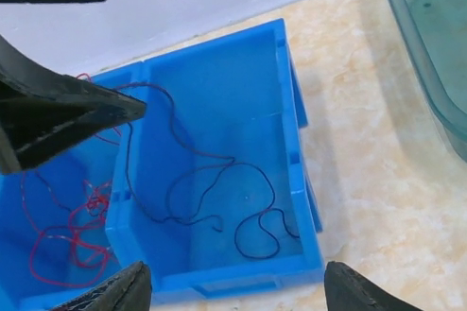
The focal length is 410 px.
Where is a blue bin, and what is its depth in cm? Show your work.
Location: (228, 78)
Edges: (189, 47), (223, 296)
Span in pixels = √((223 - 189)² + (296 - 47)²) = 251 px
Physical span ≈ 24.7 cm
Distance from the camera = focal length · physical span / span in pixels = 410 · 24.7 / 251 = 40.3 cm
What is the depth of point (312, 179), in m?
0.425
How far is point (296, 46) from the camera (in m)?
0.536
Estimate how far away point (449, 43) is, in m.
0.457
